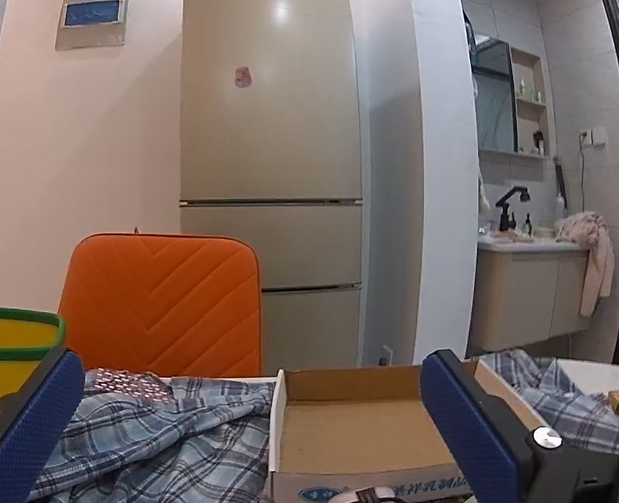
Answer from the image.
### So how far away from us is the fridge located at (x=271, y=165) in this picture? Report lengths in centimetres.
approximately 107.3 centimetres

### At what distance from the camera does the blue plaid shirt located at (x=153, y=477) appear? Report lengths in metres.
approximately 0.273 metres

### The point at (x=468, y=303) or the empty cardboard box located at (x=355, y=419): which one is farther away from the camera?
the point at (x=468, y=303)

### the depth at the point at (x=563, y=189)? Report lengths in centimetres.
approximately 192.2 centimetres

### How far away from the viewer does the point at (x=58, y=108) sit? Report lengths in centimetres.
approximately 132.9 centimetres

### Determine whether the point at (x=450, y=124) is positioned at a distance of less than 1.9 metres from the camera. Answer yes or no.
yes

